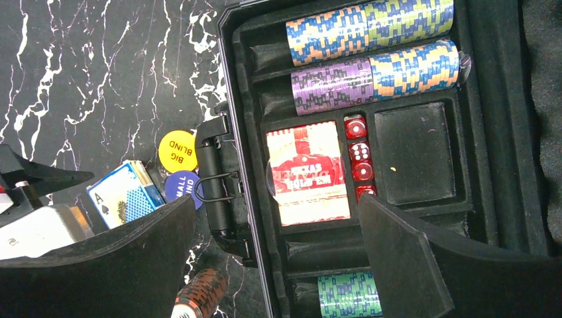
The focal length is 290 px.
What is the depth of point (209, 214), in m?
0.300
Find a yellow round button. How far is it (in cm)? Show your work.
Position in the image: (176, 149)
Opposite edges: (175, 130), (179, 170)
Span in the image = sqrt((179 - 175)^2 + (170 - 130)^2) = 40 px
Physical span ≈ 4.4 cm
Distance from the camera = focal length * physical span / span in the image = 290 * 4.4 / 40 = 31.9 cm
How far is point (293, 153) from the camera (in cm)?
26.5
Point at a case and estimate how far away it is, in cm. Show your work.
Position in the image: (451, 136)
Opposite edges: (200, 167), (534, 132)
Span in the image = sqrt((534 - 200)^2 + (167 - 132)^2) = 336 px
Physical span ≈ 28.5 cm
Distance from the camera = focal length * physical span / span in the image = 290 * 28.5 / 336 = 24.6 cm
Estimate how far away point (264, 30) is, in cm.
26.4
